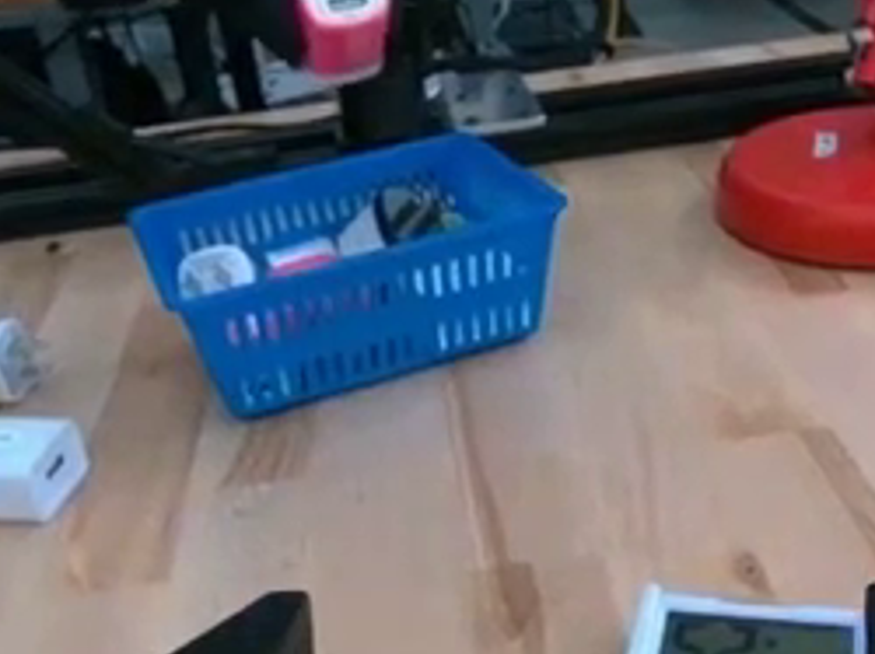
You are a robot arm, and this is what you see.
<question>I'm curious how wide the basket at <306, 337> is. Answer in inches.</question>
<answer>~5.5 in</answer>
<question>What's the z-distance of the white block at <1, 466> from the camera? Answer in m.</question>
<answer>~0.380 m</answer>
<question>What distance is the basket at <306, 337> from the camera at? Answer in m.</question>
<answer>~0.412 m</answer>
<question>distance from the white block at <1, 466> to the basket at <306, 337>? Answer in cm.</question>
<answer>~11.2 cm</answer>
